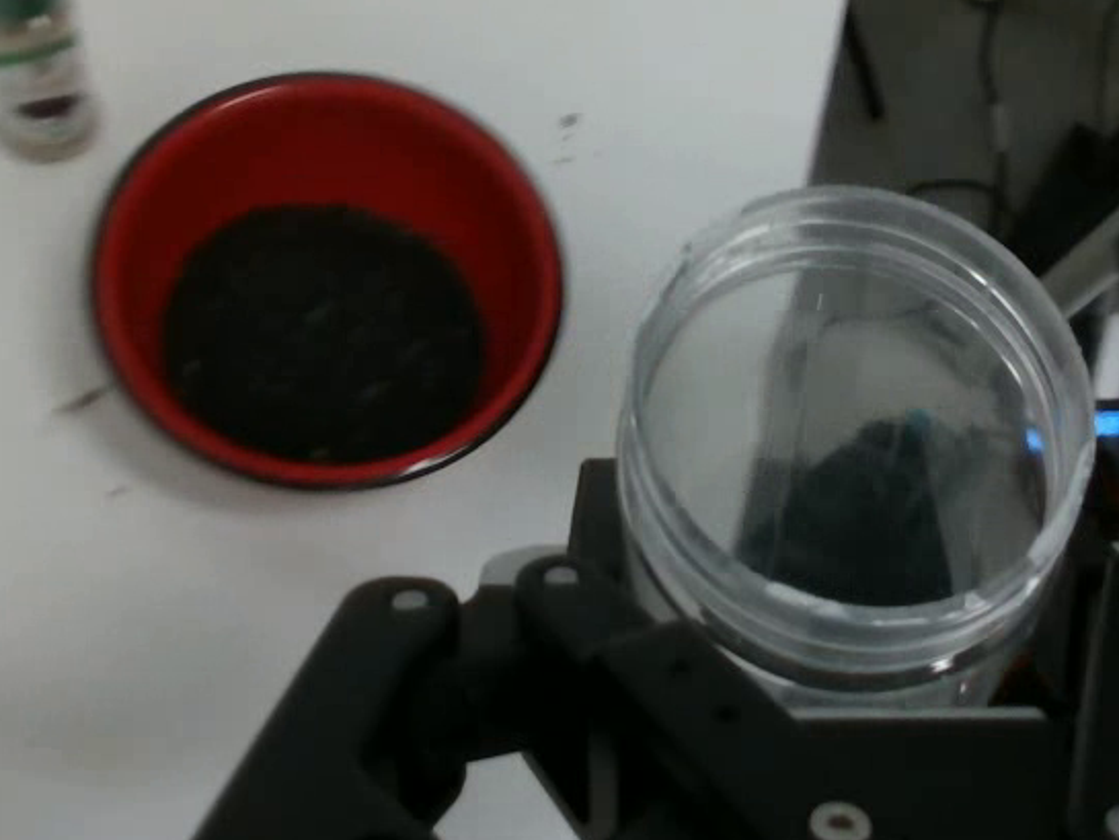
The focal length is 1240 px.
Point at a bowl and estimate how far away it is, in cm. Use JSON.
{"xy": [327, 274], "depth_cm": 44.0}
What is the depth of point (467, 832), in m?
0.409
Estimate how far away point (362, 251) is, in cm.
45.3
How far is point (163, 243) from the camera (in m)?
0.426
